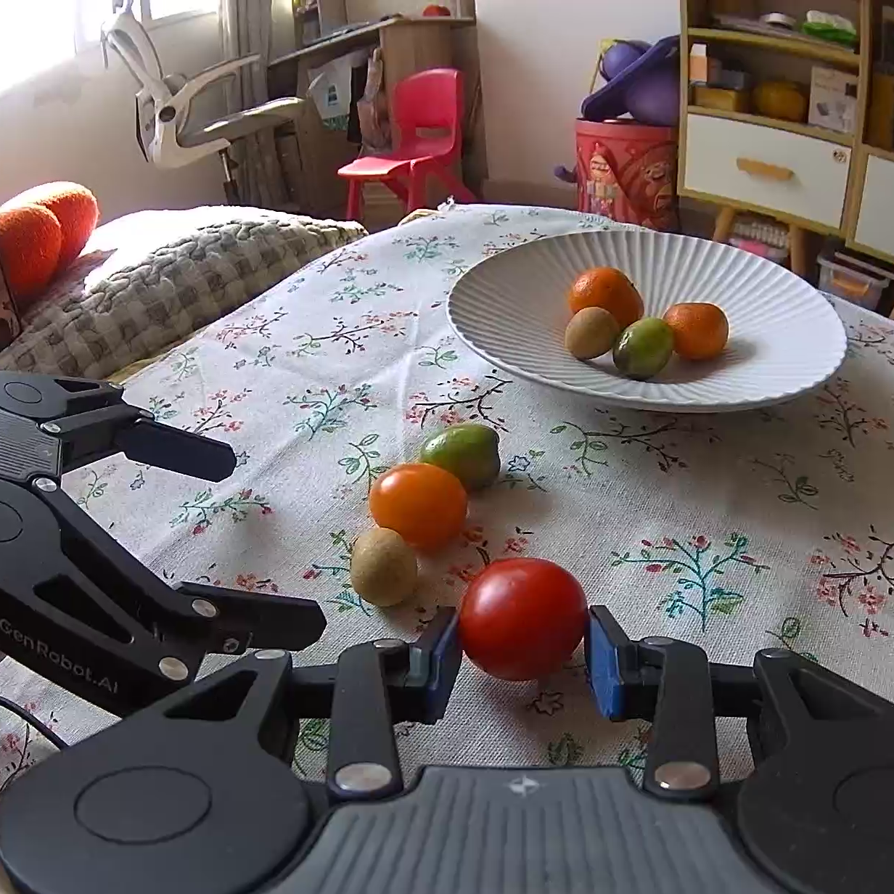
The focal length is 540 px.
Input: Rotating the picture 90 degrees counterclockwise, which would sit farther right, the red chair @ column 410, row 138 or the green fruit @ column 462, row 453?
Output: the green fruit
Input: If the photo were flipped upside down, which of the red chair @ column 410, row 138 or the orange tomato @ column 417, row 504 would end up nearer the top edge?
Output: the orange tomato
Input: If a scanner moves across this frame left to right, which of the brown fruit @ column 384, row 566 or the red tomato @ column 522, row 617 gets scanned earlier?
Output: the brown fruit
